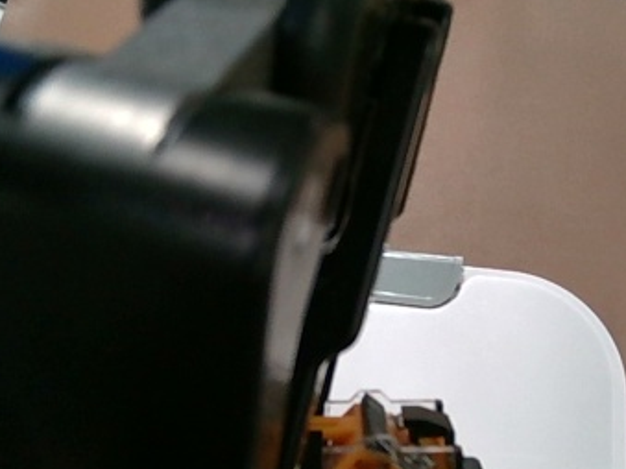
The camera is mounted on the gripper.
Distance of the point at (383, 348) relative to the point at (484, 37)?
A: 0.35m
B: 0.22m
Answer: A: 0.35m
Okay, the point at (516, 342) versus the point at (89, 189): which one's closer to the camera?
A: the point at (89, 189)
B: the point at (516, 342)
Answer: A: the point at (89, 189)
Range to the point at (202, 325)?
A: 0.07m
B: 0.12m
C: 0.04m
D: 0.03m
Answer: A: 0.07m
